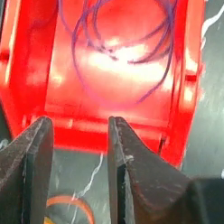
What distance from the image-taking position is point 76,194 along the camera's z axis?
1.021ft

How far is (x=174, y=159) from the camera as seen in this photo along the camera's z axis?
265mm

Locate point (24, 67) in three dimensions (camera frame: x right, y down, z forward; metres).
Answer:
(-0.058, -0.030, 0.256)

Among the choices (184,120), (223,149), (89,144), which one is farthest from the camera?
(223,149)

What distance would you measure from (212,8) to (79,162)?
0.517 feet

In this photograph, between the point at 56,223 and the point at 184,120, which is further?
the point at 56,223

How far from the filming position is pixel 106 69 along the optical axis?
306mm

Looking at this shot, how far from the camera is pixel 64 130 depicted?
0.882 feet

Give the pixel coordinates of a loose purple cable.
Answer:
(121,4)

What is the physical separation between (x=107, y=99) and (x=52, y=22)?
74 millimetres

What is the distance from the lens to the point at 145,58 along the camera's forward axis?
30.2 centimetres

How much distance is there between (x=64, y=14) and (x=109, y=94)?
0.245ft

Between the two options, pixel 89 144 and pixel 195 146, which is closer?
pixel 89 144

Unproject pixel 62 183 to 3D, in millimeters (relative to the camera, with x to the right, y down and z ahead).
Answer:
(-39, 56, 313)

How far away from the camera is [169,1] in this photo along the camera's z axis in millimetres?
300

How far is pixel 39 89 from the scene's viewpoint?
292 mm

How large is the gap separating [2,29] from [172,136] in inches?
4.95

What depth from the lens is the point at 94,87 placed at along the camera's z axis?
0.307m
